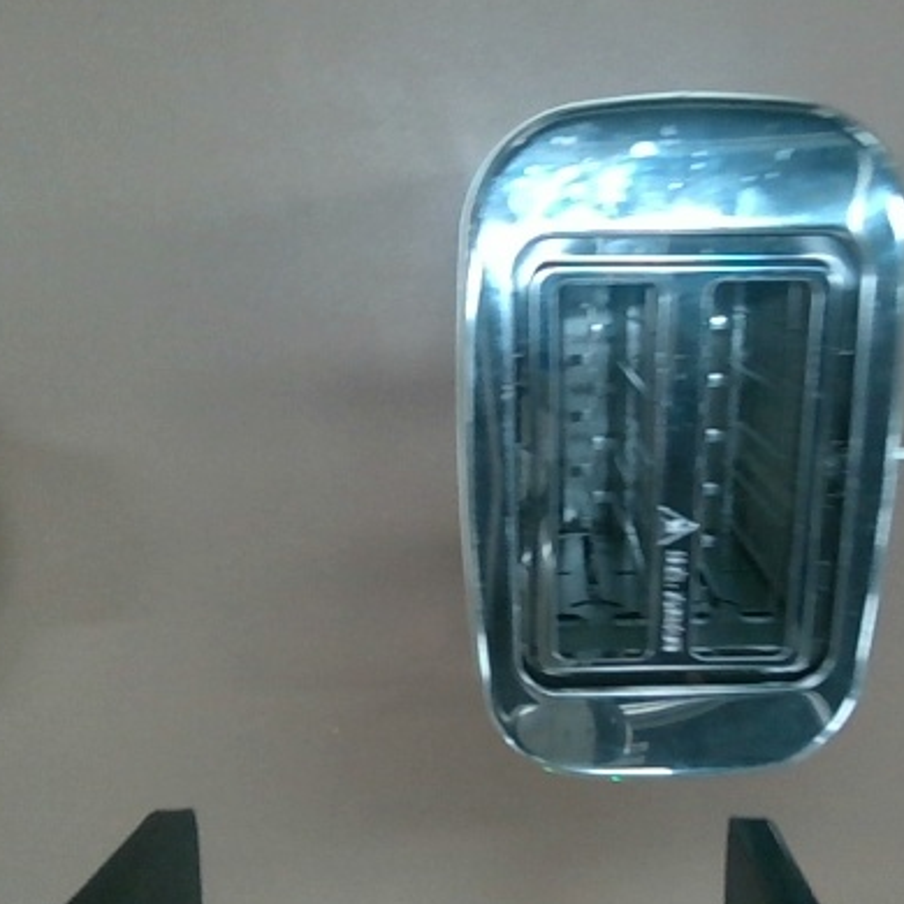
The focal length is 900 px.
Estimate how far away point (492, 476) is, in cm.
32.0
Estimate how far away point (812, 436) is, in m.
0.32
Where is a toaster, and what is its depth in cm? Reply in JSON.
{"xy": [684, 436], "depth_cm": 31.8}
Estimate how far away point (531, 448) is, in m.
0.32
